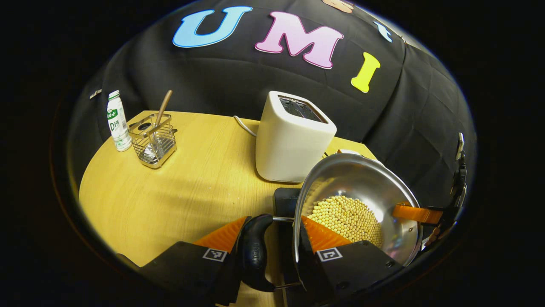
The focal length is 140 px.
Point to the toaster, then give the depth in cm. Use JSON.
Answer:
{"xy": [292, 136], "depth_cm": 22.1}

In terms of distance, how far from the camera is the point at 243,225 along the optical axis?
112 millimetres

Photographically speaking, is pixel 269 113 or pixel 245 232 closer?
pixel 245 232

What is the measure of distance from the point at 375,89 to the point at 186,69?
3.270 feet

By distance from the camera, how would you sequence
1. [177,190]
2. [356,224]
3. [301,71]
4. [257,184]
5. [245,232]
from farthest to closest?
[301,71], [257,184], [177,190], [356,224], [245,232]

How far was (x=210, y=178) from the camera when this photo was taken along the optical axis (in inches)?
10.49

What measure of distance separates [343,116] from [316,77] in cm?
30.3

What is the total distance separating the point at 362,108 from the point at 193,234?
3.104 feet

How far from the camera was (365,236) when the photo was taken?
152 millimetres

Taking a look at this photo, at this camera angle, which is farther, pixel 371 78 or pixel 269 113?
pixel 371 78

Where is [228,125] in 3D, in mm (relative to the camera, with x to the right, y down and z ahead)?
(-166, -124, 456)

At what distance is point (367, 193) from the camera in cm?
22.2

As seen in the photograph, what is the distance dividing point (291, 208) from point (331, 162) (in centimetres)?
11.4

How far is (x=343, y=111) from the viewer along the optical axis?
2.165 feet

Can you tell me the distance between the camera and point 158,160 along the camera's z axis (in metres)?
0.220

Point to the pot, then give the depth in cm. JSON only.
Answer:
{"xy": [362, 187], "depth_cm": 22.4}

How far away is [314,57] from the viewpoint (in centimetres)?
43.4

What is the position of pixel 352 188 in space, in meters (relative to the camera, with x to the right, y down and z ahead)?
(0.146, 0.068, 0.226)

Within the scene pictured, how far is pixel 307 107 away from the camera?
30.8 centimetres
